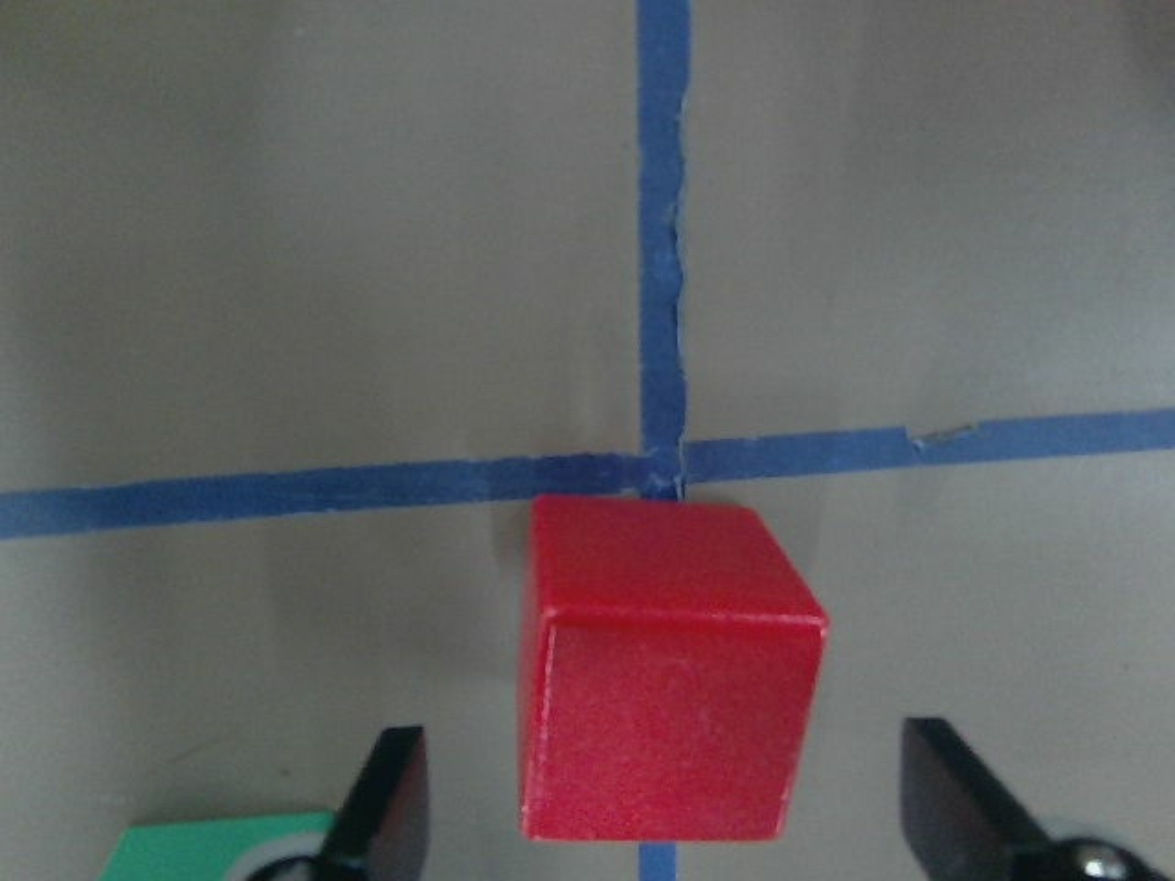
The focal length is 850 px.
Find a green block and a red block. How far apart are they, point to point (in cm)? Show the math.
Green block: pixel (177, 852), depth ≈ 19.1 cm
Red block: pixel (674, 628), depth ≈ 14.2 cm
Gap in the image plane ≈ 12.4 cm
Depth gap = 19.1 − 14.2 = 4.9 cm
Straight-line distance = √(gap in the image plane² + depth gap²) = √(12.4² + 4.9²) = 13.3 cm
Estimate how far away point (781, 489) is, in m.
0.189
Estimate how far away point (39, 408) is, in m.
0.166
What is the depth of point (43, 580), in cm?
17.7
